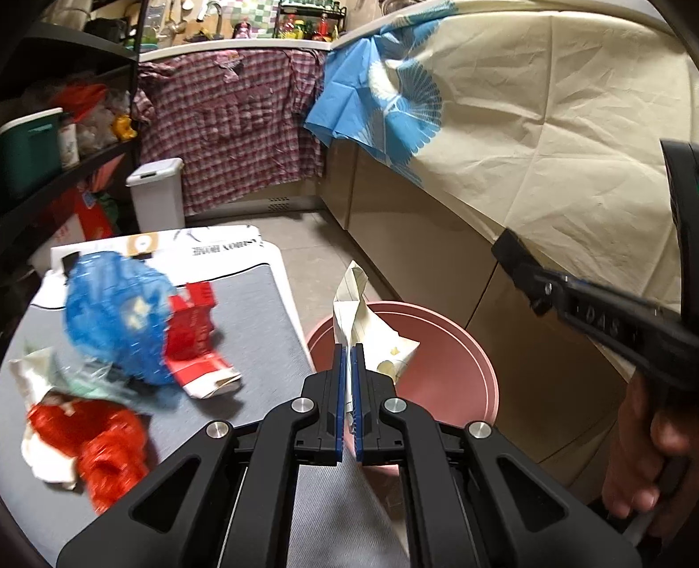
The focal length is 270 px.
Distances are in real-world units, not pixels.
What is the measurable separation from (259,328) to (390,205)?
1.699ft

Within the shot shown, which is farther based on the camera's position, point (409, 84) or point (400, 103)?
point (400, 103)

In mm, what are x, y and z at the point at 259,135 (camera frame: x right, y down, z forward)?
(-369, -607, 958)

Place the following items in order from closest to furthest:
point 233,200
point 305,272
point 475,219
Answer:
point 475,219 < point 305,272 < point 233,200

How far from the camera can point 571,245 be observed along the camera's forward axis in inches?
8.70

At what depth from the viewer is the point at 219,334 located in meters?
0.264

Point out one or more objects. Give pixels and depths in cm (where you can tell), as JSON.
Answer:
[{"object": "blue plastic bag", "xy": [115, 314]}, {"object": "grey table", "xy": [243, 305], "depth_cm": 29.9}, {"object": "white lidded bin", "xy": [157, 194], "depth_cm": 74.2}]

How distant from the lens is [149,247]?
1.145 ft

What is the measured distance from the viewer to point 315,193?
4.078 feet

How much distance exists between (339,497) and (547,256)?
31.4 cm

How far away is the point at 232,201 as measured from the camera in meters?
1.129

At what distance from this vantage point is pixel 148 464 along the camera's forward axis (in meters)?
0.139

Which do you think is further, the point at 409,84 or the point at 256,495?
the point at 409,84

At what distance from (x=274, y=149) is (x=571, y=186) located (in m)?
1.071

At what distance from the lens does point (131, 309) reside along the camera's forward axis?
17.1 cm

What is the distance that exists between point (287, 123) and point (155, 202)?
1.974ft

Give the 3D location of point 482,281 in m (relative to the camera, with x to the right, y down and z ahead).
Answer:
(0.228, -0.004, 0.430)

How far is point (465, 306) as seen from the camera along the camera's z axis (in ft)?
1.571
